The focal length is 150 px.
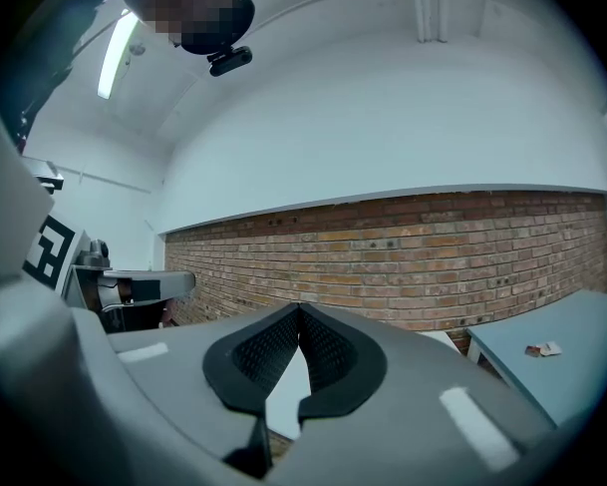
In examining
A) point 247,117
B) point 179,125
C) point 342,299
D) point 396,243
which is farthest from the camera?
point 179,125

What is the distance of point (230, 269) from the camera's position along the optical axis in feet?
3.77

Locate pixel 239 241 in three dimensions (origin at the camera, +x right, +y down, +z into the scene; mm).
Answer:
(-501, -13, 1127)

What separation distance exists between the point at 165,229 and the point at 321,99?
7.777 feet

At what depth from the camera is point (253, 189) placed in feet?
2.96

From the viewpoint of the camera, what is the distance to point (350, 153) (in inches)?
25.46

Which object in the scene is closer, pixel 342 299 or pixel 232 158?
pixel 342 299

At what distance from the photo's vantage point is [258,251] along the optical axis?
1.03 m

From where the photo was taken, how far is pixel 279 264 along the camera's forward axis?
0.95 meters

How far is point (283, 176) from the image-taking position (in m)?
0.81

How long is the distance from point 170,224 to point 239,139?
144.9cm

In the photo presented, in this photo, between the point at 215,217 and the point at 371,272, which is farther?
the point at 215,217

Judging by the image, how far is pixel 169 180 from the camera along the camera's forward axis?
5.968ft

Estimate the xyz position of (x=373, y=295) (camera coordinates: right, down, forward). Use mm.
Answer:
(348, 267, 698)

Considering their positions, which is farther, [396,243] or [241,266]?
[241,266]

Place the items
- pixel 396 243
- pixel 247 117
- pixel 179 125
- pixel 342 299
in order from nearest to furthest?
pixel 396 243
pixel 342 299
pixel 247 117
pixel 179 125

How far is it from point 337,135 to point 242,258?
1.04m

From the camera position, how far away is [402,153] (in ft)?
1.78

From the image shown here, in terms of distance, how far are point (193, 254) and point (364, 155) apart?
1.82 metres

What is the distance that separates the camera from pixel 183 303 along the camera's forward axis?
1550 millimetres

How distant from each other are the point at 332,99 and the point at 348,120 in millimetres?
242

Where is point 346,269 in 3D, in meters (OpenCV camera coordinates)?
(0.224, 0.142, 0.767)

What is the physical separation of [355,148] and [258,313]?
2.619 feet
